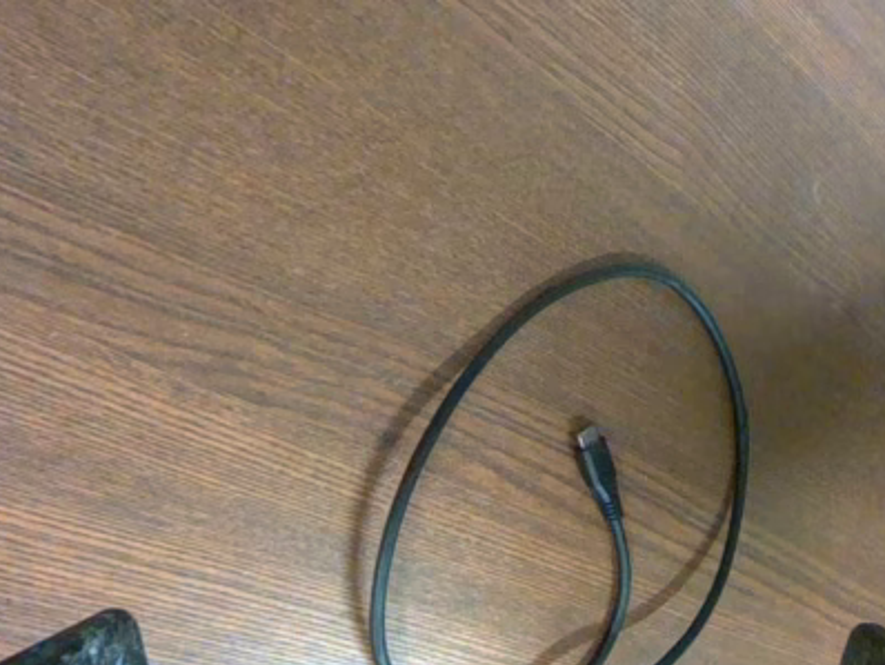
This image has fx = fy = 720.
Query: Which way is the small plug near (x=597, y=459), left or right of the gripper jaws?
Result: right
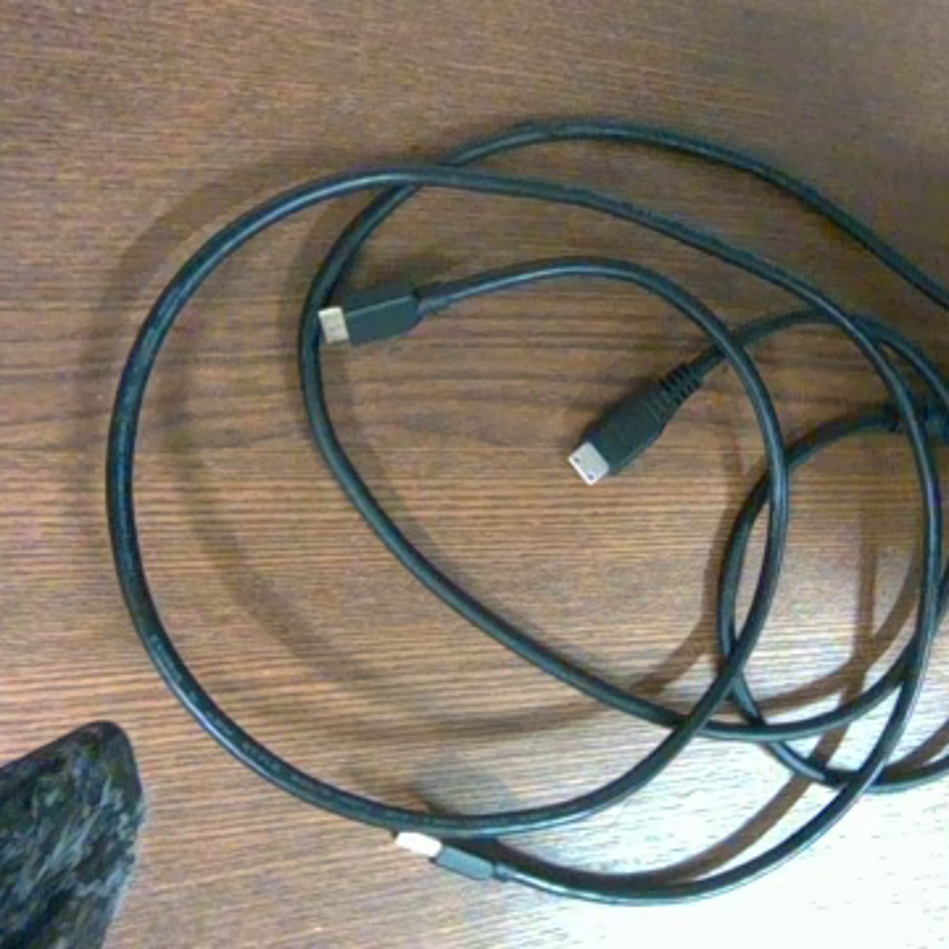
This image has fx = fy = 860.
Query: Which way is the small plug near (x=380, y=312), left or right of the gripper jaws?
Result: left
